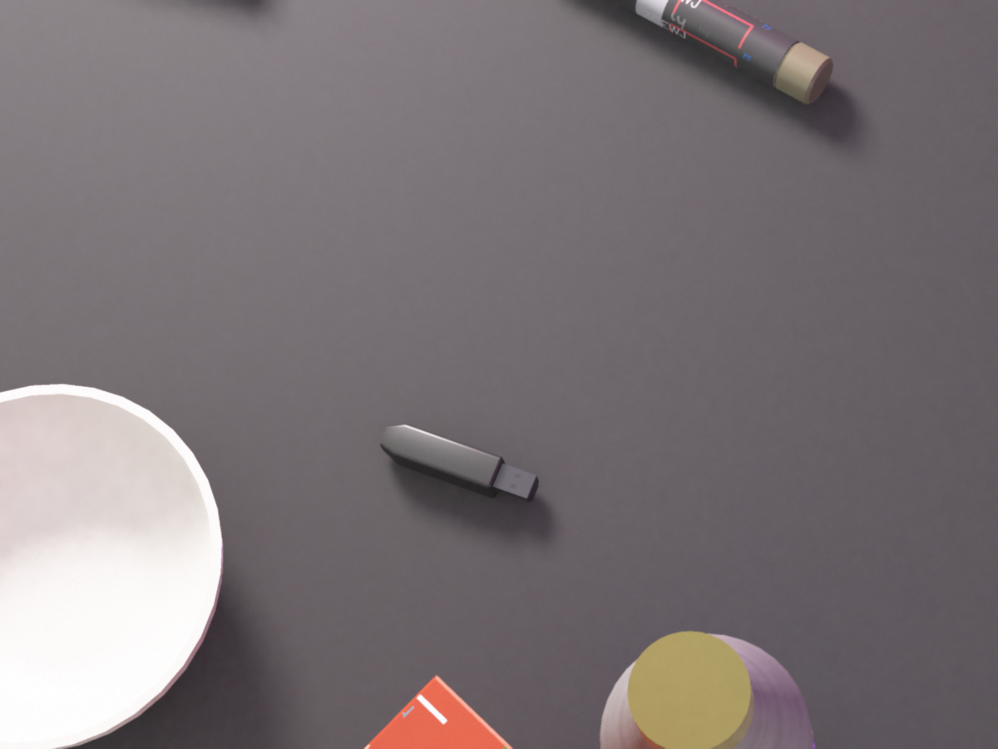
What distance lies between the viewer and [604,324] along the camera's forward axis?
2.870ft

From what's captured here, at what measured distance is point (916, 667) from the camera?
0.822m

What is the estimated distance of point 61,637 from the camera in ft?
2.826

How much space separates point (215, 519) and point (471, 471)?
81 millimetres

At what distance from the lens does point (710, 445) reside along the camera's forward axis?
0.856 metres

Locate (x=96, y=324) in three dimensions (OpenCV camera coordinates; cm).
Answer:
(-13.3, -1.6, 90.2)

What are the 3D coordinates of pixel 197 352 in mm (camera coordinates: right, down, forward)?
(-98, -7, 893)

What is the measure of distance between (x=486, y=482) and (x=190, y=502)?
0.093 metres

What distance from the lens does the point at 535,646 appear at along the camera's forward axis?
842 mm

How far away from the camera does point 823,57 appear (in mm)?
879

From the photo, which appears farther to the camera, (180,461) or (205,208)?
(205,208)

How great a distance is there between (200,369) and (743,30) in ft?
0.681

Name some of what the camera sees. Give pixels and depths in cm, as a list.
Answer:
- plug (457, 463): 85.3 cm

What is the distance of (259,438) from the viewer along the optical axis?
0.879 meters

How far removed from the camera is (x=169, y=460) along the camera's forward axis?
2.809 ft

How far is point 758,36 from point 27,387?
25.8 centimetres

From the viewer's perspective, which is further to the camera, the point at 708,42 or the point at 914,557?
the point at 708,42
